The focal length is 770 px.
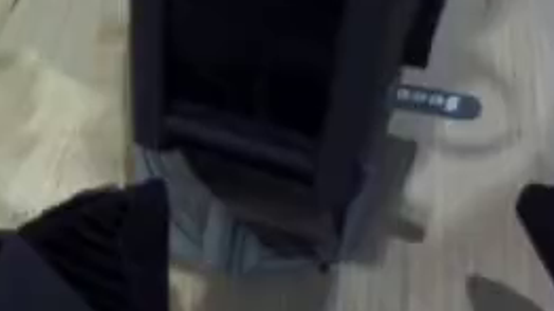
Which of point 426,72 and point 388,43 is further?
point 426,72

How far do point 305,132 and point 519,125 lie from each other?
209 millimetres

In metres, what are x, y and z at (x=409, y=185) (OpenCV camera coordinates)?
(0.047, 0.011, 0.290)

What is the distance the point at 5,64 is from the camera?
0.323 m

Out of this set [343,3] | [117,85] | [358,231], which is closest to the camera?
[343,3]

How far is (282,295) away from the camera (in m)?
0.264

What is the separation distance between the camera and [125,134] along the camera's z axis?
0.990 ft

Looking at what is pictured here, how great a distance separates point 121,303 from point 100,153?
0.462 ft

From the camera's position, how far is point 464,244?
277mm

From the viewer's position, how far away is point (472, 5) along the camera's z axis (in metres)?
0.345

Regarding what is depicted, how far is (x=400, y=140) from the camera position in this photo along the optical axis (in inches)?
11.90

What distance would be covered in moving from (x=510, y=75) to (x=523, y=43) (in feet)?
0.062

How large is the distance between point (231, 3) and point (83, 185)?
19.4cm

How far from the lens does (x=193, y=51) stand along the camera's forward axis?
0.375 feet

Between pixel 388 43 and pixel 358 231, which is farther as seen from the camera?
pixel 358 231

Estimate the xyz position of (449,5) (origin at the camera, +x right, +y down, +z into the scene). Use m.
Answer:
(0.073, -0.065, 0.345)

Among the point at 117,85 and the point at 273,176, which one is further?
the point at 117,85

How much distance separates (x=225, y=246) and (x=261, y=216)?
98 millimetres

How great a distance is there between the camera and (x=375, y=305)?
26.3 centimetres

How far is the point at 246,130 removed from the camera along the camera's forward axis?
4.69 inches

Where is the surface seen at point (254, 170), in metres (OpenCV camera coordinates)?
(-0.004, 0.002, 0.123)

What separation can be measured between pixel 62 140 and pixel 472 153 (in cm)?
15.7

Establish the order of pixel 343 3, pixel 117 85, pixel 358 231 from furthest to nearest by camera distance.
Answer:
1. pixel 117 85
2. pixel 358 231
3. pixel 343 3
